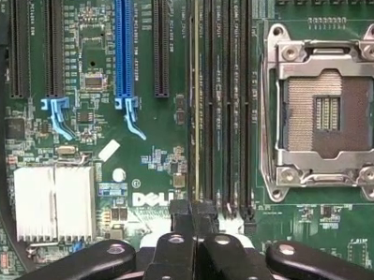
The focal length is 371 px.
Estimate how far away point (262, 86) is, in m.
0.213
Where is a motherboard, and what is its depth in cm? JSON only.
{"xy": [105, 52], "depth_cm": 21.6}
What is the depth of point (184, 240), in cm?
11.0
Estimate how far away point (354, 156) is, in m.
0.210
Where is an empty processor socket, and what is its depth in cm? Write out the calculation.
Pixel: (329, 112)
Opposite edges: (326, 40), (326, 186)
Size in the image = 186 - 40 = 146 px
Physical size ~ 8.3 cm
Distance = focal length * physical size / size in the image = 371 * 8.3 / 146 = 21.1 cm
